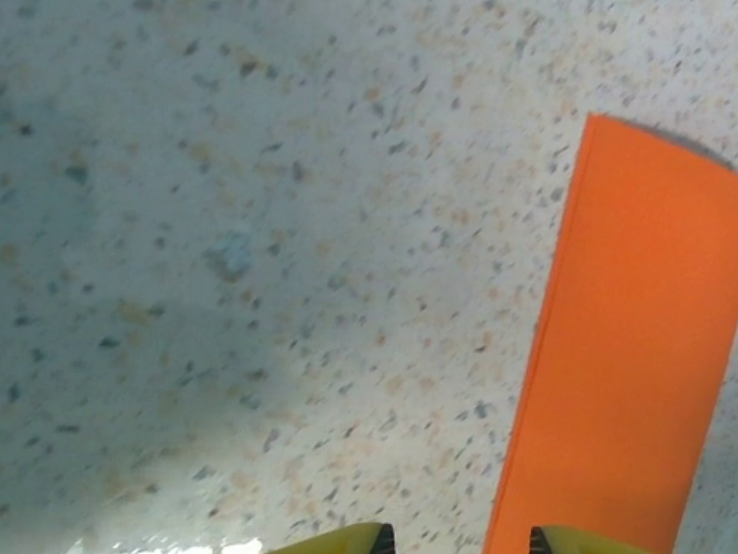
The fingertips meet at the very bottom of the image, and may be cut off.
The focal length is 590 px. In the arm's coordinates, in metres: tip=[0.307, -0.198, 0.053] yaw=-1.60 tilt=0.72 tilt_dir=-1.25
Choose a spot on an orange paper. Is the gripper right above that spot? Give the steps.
Orange paper: at (659, 239)
Where the gripper would land: (335, 457)
Error right in the image ≈ 0.110 m
Error up in the image ≈ 0.041 m
Image right, in the arm's axes = (cos(yaw), sin(yaw)) = (cos(-1.60), sin(-1.60)) = (-0.029, -1.000)
Image up, in the arm's axes = (-sin(yaw), cos(yaw)) = (1.000, -0.029)
Move = error right × image right + error up × image up = 0.110 × (-0.029, -1.000) + 0.041 × (1.000, -0.029) = (0.038, -0.111) m
Goal = tip + move = (0.307, -0.198) + (0.038, -0.111) = (0.345, -0.309) m
Length of the move = √(0.038² + (-0.111)²) = 0.117 m
Lined up (within 0.02 m)? 0.117 ≥ 0.02, so no
